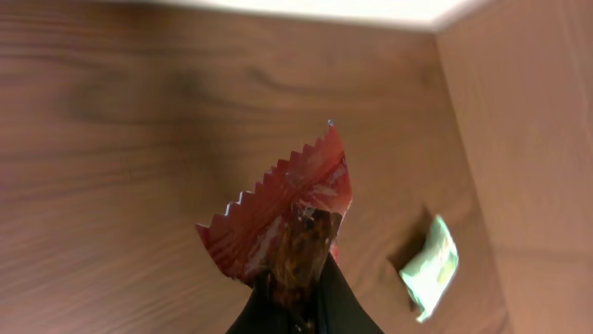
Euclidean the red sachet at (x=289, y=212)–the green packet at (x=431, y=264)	393 mm
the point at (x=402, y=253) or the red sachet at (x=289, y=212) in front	The red sachet at (x=289, y=212)
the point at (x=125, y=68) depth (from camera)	264 mm
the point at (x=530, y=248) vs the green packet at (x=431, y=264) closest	The green packet at (x=431, y=264)
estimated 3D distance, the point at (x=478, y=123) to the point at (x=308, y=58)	338 mm
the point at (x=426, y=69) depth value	520 mm
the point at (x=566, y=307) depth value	473 mm
